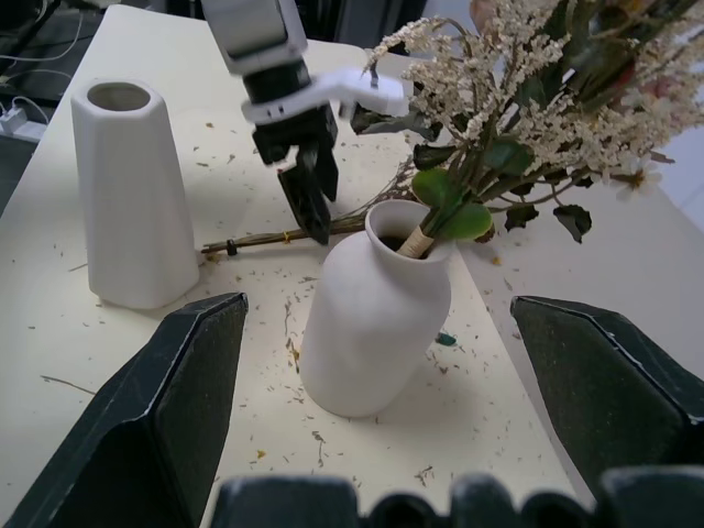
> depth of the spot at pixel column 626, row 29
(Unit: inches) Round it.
6 in
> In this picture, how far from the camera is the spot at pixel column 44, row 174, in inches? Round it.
14 in
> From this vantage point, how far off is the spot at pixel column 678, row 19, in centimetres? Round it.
14 cm
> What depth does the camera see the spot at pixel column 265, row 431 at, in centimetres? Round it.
26 cm
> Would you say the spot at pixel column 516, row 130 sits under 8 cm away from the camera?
No
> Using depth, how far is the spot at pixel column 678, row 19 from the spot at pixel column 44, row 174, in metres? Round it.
0.43 m
